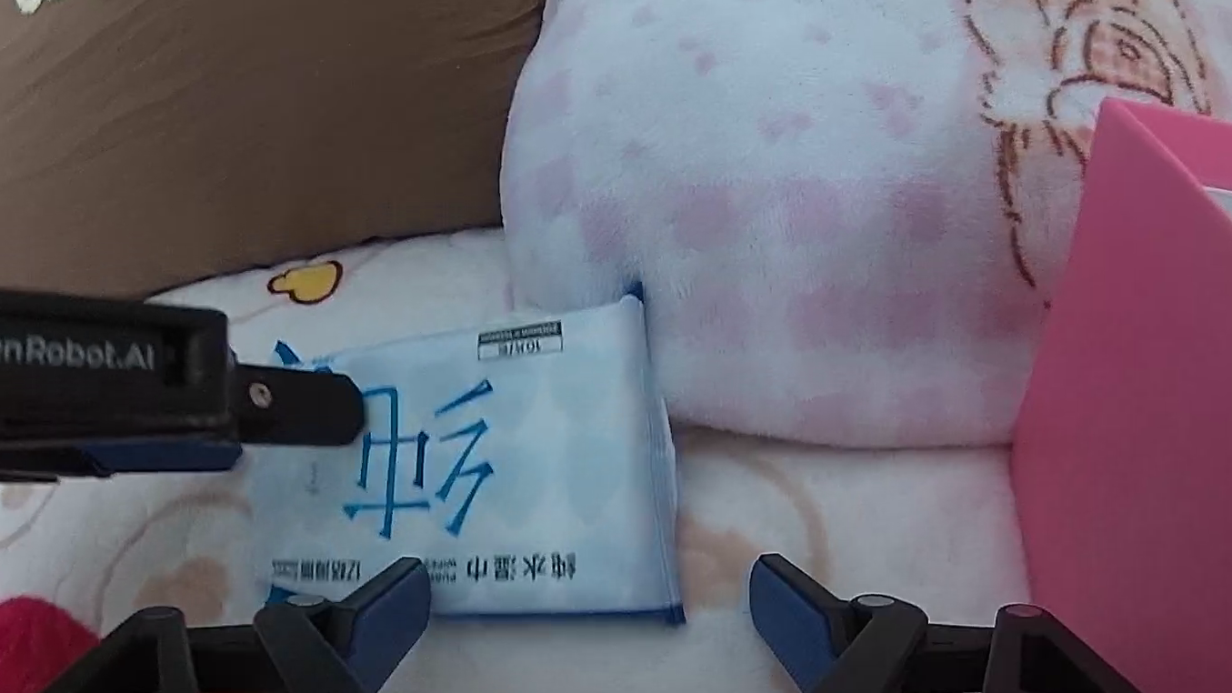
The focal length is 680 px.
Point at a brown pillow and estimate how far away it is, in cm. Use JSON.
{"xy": [232, 61], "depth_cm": 21.9}
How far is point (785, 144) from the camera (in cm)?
15.1
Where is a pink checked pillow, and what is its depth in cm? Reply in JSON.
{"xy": [823, 152], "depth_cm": 14.9}
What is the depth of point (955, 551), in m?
0.148
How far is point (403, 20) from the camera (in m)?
0.217
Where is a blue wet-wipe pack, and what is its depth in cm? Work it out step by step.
Position in the image: (505, 461)
Opposite edges: (455, 331), (468, 616)
Size in the image = sqrt((468 - 455)^2 + (616 - 331)^2) = 285 px
Physical size ≈ 6.9 cm
Depth = focal length * physical size / size in the image = 680 * 6.9 / 285 = 16.5 cm
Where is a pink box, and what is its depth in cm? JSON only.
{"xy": [1141, 425], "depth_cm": 8.8}
